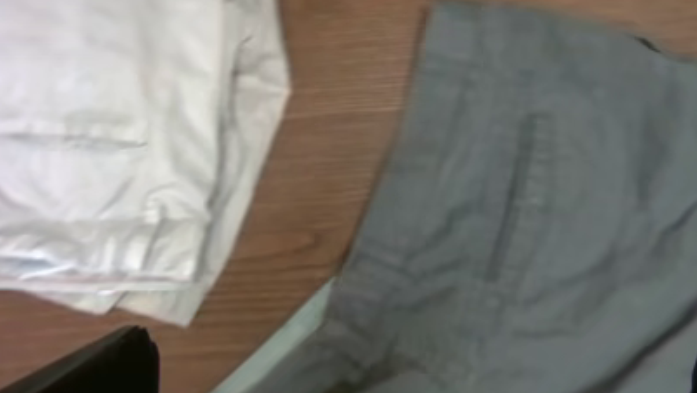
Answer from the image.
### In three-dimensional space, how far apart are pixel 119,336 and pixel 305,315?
338mm

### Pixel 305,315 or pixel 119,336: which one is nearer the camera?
pixel 119,336

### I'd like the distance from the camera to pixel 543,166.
414mm

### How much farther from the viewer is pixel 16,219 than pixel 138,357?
324mm

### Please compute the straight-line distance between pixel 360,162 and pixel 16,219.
239mm

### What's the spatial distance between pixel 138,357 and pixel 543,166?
367mm

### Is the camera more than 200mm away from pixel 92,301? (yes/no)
yes

